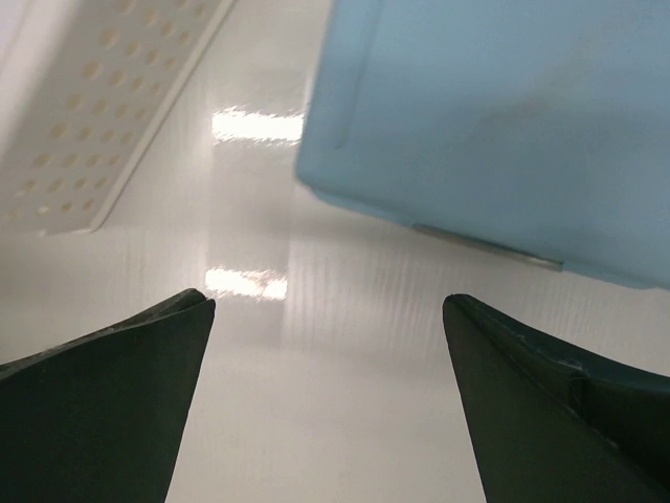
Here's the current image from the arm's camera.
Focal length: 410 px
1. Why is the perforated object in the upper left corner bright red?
It isn't red; the object with the holes is white or off-white.
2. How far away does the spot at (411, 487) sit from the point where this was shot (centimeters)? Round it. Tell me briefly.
26 cm, roughly.
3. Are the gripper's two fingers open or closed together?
The two fingers are open, with a gap between them.
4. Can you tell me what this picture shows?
Two dark gripper fingers are over a shiny pale surface, with a blue box-like object at the upper right and a whitish perforated object at the upper left.
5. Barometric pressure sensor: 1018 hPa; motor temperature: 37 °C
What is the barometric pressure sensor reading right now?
1018 hPa
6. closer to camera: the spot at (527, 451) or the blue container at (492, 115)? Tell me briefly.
The spot at (527, 451), I think.
